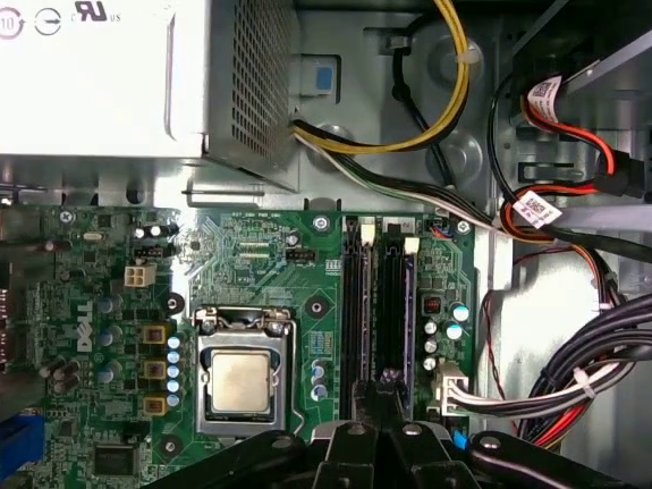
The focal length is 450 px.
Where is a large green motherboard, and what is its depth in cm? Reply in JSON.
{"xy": [113, 327], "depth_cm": 23.3}
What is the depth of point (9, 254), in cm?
20.7
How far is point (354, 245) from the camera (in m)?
0.228
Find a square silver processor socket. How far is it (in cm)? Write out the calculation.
Position in the image: (239, 372)
Edges: (240, 351), (240, 413)
Apparent size = 413 - 351 = 62 px
Actual size: about 3.2 cm
Depth = focal length * actual size / apparent size = 450 * 3.2 / 62 = 23.2 cm
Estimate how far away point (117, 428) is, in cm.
23.4
